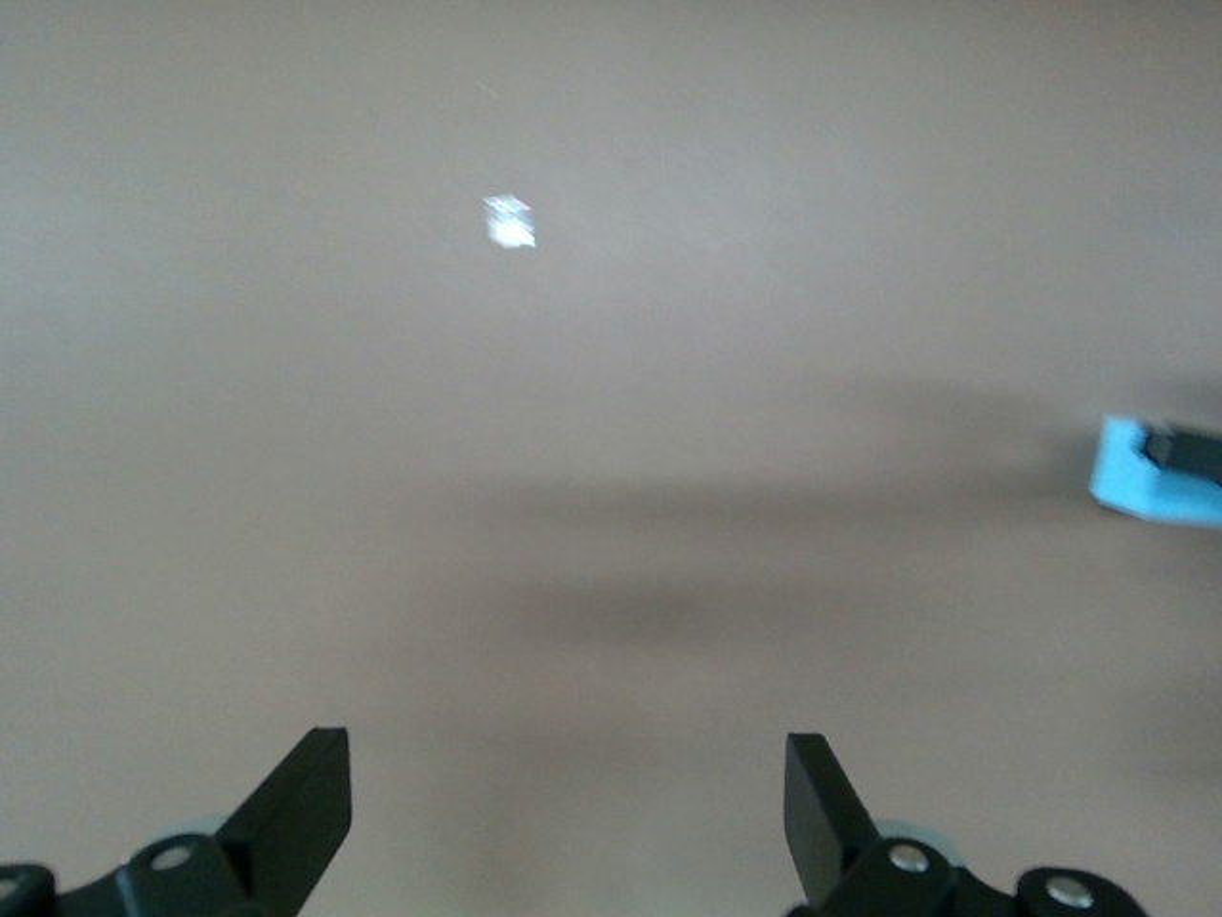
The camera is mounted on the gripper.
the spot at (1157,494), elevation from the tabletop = 5.1 cm
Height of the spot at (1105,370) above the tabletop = 0.0 cm
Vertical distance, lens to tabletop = 56.2 cm
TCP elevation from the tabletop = 41.4 cm
